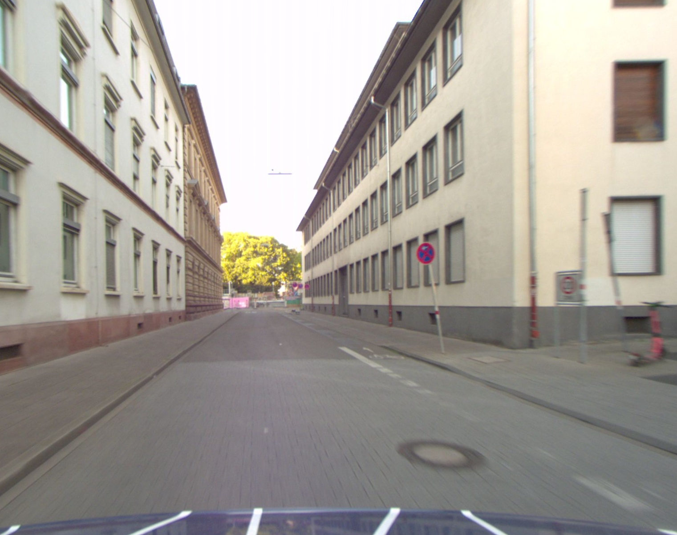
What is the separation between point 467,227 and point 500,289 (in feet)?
8.59

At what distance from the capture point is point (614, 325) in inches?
473

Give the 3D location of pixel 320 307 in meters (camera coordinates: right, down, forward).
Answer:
(-2.23, 4.28, 43.14)

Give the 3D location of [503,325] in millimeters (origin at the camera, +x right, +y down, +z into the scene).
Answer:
(4254, 1618, 11906)

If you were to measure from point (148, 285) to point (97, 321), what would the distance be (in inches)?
236

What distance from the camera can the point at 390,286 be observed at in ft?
68.1

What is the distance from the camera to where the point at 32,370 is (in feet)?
24.0

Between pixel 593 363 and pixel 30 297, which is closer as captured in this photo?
pixel 30 297

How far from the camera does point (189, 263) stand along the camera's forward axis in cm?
2748

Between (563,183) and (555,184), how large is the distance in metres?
0.20

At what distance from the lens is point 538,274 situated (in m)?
11.7

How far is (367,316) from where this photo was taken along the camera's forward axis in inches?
986

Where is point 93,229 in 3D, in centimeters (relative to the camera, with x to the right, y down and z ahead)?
(-730, -116, 1103)

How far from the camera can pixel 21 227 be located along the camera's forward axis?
26.0 ft

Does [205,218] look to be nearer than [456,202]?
No

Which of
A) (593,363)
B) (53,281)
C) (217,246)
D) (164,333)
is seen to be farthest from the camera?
(217,246)

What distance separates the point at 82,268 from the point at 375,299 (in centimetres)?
1616

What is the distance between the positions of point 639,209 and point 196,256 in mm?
26365

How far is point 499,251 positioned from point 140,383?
390 inches

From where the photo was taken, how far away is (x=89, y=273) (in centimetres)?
1061

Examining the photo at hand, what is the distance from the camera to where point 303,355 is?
11747mm

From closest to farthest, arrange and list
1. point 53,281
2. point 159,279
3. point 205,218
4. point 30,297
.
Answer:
point 30,297 < point 53,281 < point 159,279 < point 205,218

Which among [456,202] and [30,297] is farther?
[456,202]
